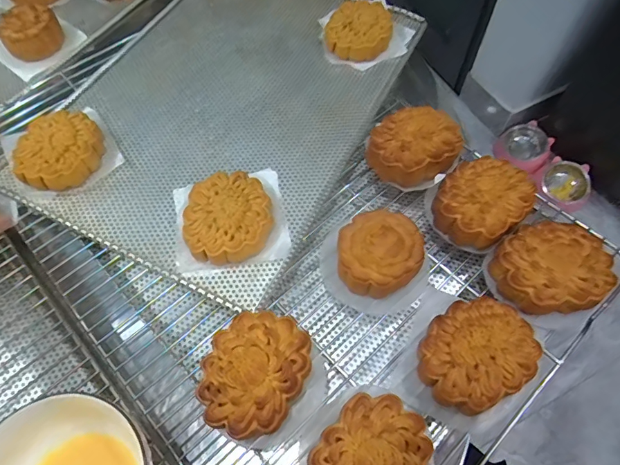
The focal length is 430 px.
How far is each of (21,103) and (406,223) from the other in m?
0.470

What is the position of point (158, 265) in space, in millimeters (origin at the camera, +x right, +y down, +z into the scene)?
(-135, 29, 385)

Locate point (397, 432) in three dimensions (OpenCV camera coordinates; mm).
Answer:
(58, 132, 283)

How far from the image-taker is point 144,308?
39.0 cm

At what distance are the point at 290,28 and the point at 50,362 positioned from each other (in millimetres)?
456

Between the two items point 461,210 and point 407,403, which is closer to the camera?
point 407,403

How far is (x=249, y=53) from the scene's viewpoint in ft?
1.740

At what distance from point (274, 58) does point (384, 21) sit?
14.1 centimetres

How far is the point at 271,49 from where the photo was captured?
1.737ft

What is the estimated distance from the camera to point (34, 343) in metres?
0.381

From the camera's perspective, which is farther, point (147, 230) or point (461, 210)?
point (147, 230)

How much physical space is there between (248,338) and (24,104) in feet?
1.361

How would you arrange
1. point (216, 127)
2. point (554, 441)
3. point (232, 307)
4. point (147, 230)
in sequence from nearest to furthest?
point (232, 307)
point (147, 230)
point (216, 127)
point (554, 441)

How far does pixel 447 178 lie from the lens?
0.394 meters

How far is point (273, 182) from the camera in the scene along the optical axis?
1.401 feet

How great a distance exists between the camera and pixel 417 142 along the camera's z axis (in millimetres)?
406

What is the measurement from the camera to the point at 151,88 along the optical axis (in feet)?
1.648

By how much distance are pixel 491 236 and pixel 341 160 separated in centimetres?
16.6

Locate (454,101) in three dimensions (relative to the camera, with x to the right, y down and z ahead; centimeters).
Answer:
(52.4, -47.4, 155.4)

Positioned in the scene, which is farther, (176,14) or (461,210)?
(176,14)

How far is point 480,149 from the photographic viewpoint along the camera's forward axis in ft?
5.232

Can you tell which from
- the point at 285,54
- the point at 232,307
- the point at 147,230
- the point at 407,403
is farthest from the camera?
the point at 285,54

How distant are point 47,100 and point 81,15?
7.27 inches
